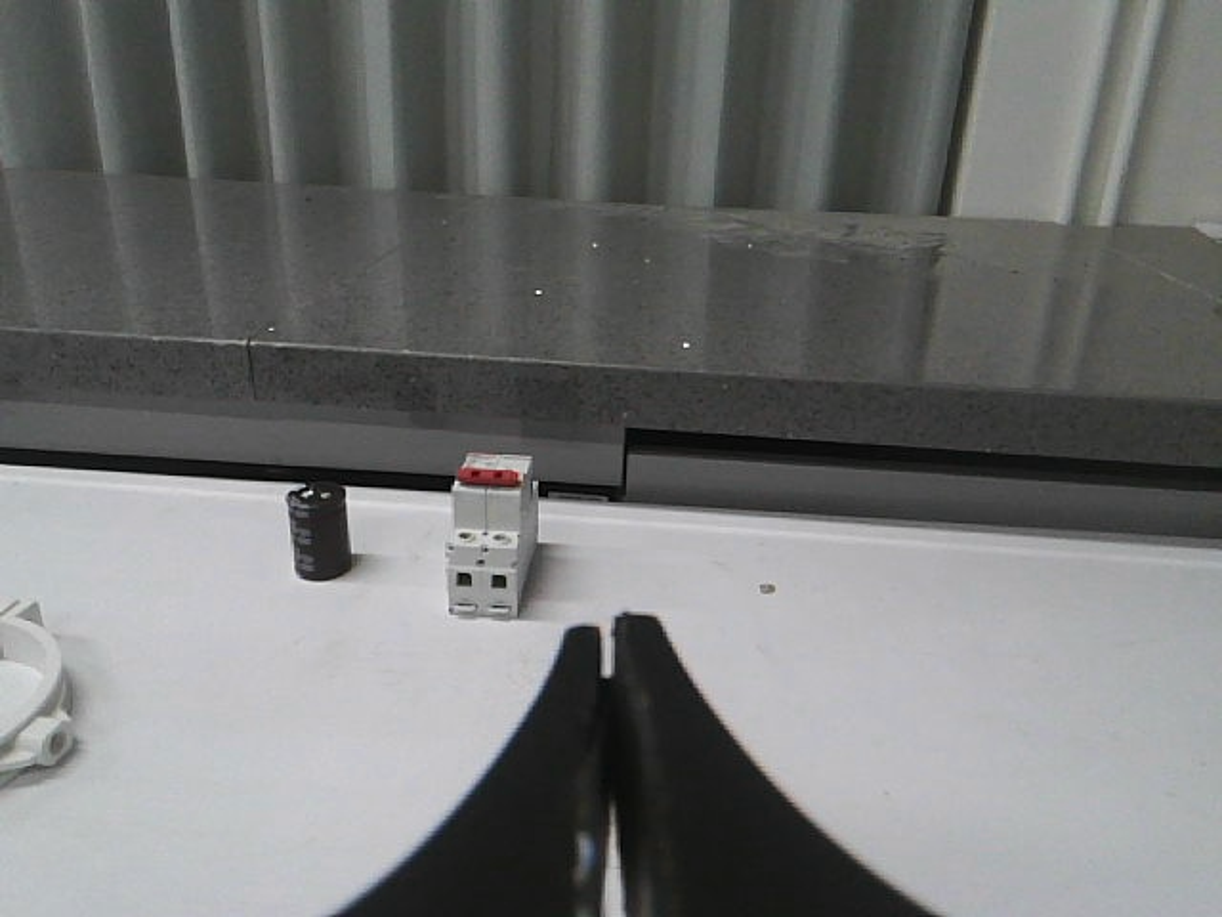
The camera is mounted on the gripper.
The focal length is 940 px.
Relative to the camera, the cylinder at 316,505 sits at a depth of 19.2 inches.
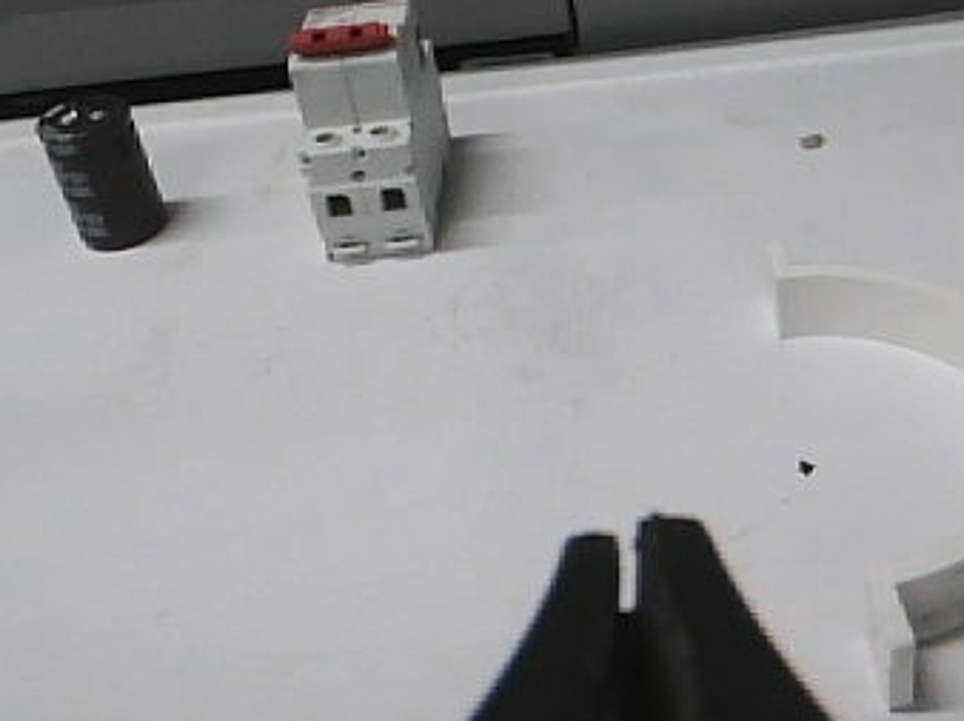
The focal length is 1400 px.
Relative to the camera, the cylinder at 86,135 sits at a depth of 18.1 inches.
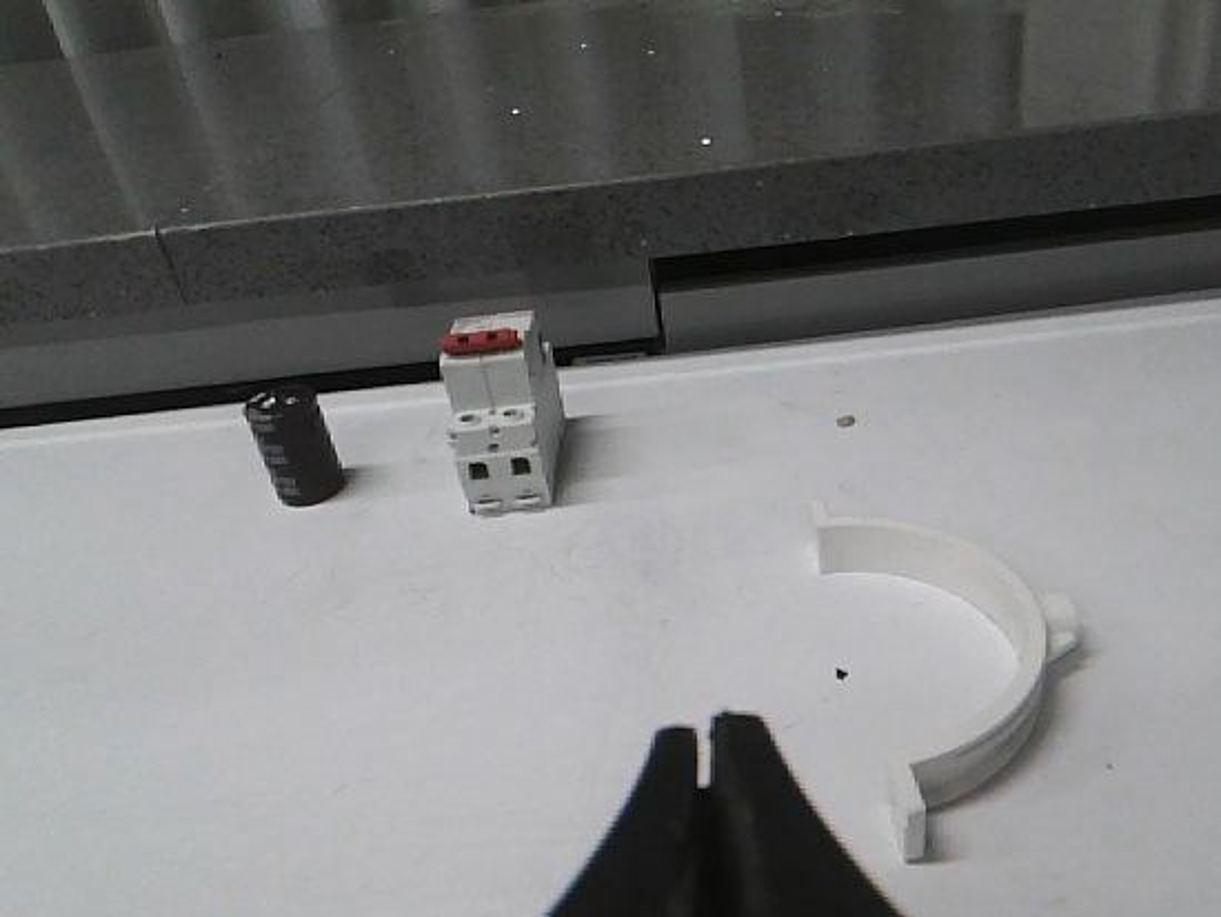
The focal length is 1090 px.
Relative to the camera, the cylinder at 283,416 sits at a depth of 18.2 inches.
